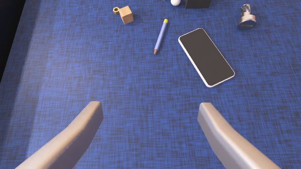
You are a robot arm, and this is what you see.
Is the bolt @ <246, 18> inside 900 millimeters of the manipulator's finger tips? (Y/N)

Y

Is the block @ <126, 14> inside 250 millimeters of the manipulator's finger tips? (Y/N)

N

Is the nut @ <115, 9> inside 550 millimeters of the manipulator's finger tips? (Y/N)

Y

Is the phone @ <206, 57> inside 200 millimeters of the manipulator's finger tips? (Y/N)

N

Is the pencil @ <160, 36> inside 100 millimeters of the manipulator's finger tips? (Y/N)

N

